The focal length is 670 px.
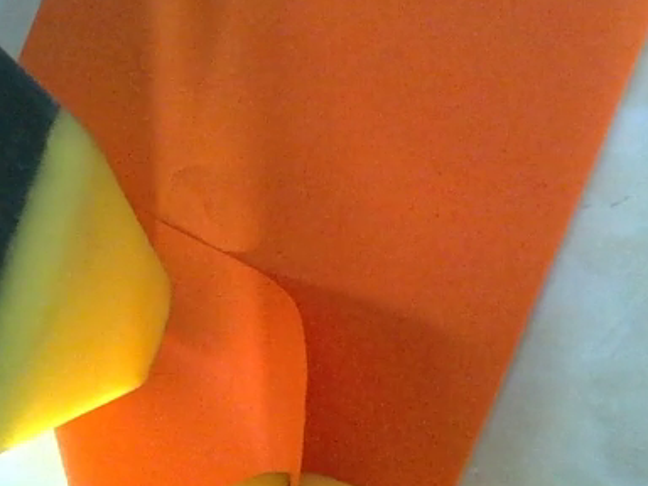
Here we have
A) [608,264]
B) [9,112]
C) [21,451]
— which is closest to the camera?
[9,112]

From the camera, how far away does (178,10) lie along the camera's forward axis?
0.111m

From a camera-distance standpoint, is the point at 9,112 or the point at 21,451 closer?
the point at 9,112

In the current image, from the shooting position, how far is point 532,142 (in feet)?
0.304

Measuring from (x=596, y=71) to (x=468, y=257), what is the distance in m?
0.030

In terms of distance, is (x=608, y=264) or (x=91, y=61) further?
(x=91, y=61)

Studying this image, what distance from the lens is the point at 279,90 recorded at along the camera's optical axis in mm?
104

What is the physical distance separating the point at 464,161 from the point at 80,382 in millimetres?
59

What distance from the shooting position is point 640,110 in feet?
0.293

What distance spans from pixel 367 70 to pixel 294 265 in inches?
1.23

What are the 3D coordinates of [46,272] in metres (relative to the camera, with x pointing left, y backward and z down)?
(0.028, -0.064, 0.003)

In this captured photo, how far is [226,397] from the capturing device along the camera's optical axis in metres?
0.100

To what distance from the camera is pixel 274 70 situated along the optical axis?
10.5 centimetres

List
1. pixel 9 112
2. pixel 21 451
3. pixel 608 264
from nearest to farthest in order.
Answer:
pixel 9 112
pixel 608 264
pixel 21 451

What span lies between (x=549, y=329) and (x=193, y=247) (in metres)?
0.054

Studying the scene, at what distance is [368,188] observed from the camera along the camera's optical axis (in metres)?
0.098

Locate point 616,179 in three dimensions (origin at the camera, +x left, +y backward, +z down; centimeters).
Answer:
(-3.8, -8.9, -0.8)

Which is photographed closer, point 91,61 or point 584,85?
point 584,85

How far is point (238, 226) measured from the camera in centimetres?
10.3

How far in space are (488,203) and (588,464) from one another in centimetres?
3.6

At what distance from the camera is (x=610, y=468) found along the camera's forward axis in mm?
85

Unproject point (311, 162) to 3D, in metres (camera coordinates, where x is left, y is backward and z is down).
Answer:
(0.002, -0.101, -0.012)

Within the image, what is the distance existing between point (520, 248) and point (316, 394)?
3.5cm
